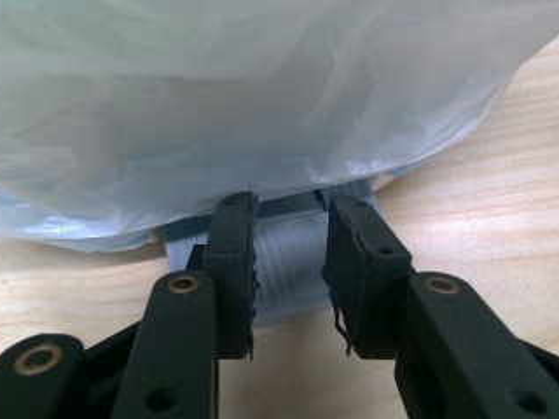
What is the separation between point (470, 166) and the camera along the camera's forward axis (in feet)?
0.477

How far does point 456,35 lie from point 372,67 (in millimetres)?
16

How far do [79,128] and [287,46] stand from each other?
0.041 m

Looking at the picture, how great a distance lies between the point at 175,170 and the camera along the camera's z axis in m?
0.085

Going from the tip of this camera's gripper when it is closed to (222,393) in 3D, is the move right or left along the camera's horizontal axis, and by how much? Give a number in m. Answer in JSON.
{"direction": "left", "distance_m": 0.019}

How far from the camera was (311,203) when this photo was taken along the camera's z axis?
11.3 centimetres

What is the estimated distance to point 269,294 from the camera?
10.1cm

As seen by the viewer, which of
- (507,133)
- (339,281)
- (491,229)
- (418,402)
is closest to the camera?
(418,402)

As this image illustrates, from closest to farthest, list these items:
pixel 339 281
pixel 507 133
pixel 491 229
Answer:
1. pixel 339 281
2. pixel 491 229
3. pixel 507 133

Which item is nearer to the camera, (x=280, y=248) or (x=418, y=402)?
(x=418, y=402)

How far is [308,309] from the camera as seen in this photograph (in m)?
0.101

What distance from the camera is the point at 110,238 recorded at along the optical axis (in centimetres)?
9.7

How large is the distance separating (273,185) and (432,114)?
0.041 m

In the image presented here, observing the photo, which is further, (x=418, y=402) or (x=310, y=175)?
(x=310, y=175)

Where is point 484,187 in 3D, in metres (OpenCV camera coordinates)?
(0.074, -0.008, 0.140)

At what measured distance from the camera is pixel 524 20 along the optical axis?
6.5 centimetres

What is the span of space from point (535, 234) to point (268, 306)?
0.306 ft

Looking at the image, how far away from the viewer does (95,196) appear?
0.287 feet

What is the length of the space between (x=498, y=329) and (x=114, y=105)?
71mm

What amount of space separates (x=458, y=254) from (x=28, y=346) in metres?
0.118

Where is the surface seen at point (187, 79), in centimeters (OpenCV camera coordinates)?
(-1.5, -2.1, 6.2)

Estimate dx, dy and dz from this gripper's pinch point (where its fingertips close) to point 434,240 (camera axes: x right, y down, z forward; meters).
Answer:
(0.047, 0.003, 0.014)

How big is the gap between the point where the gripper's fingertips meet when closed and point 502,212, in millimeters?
76

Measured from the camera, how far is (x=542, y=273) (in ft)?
0.395

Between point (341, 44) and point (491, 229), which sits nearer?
point (341, 44)

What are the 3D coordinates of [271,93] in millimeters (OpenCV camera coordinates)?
(-2, -22, 72)

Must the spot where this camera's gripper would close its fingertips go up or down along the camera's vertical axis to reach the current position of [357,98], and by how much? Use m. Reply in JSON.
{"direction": "up", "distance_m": 0.031}
